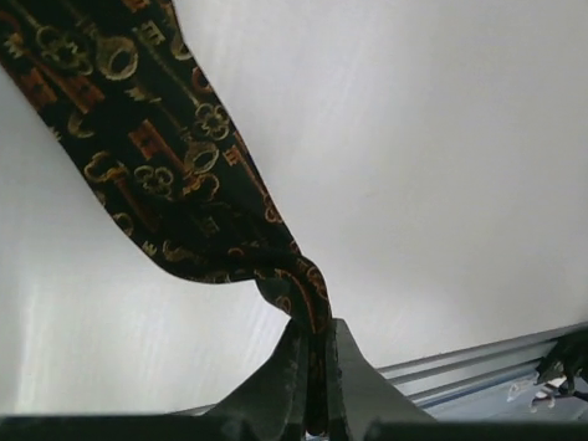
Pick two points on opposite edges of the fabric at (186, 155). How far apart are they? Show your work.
Real size ≈ 4.5 cm
Edge pixels: (108, 213), (231, 123)
Apparent size = √((231 - 108)² + (213 - 123)²) = 152 px
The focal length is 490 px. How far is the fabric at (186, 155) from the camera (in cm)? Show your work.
Depth = focal length · real size / apparent size = 490 · 4.5 / 152 = 14.5 cm
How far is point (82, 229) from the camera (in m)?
0.14
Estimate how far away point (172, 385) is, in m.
0.21
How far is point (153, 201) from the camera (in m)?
0.14
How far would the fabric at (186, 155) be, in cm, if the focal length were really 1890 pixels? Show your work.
Depth = focal length · real size / apparent size = 1890 · 4.5 / 152 = 56.0 cm
